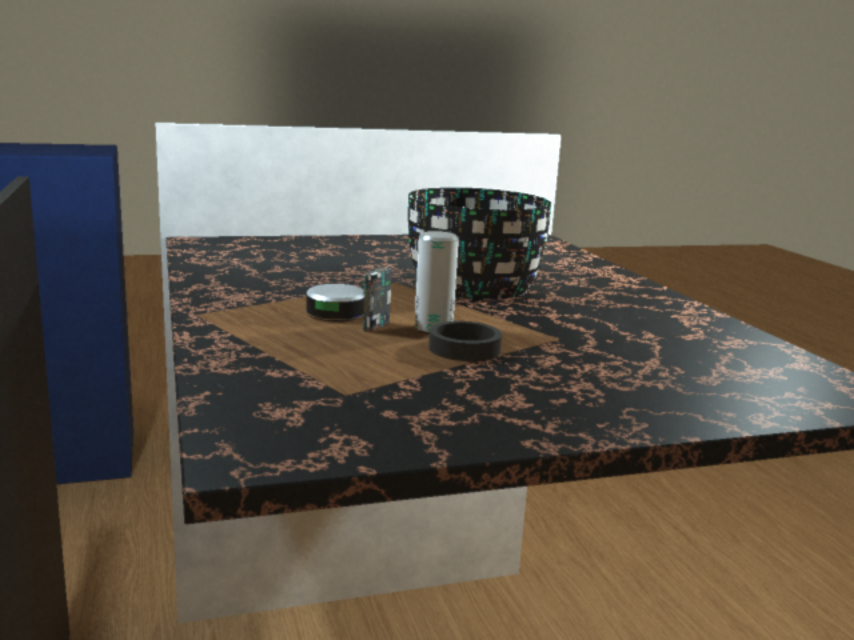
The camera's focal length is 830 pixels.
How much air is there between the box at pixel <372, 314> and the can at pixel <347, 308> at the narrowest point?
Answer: 3.2 centimeters
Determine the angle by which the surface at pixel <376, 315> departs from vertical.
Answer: 0 deg
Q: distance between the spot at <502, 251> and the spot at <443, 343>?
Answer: 28.8 centimeters
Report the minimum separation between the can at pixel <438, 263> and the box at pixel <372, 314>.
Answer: 3.8 centimeters
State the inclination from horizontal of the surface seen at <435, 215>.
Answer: 89 deg
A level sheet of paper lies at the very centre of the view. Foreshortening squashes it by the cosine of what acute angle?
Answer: 73 deg
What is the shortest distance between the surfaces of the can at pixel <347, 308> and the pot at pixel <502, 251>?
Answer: 14.6 centimeters
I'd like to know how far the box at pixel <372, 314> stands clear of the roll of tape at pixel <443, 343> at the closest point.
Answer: 8.9 centimeters
